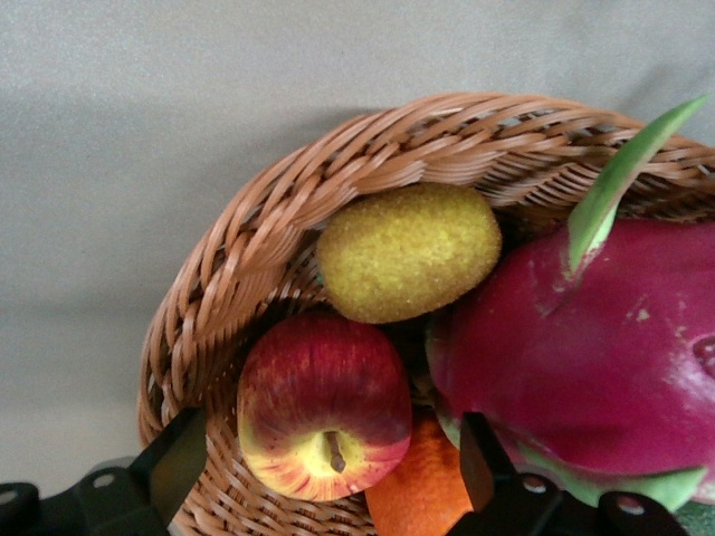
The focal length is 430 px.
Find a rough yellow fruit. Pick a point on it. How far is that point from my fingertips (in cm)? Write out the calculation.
Where the fingertips would meet: at (333, 436), depth ≈ 16.4 cm
Rough yellow fruit: at (407, 251), depth ≈ 13.9 cm
Forward = object depth − fingertip depth = 13.9 − 16.4 = -2.5 cm
Right of the fingertips ≈ 2.5 cm
Down from the fingertips ≈ -6.9 cm
Distance = √(forward² + right² + down²) = √((-2.5)² + 2.5² + (-6.9)²) = 7.8 cm
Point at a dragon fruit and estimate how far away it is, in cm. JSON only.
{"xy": [603, 336], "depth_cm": 12.5}
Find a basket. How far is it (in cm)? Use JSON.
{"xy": [279, 190], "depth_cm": 12.7}
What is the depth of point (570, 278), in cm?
13.5
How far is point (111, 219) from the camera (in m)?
0.186
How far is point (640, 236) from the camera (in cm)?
13.4
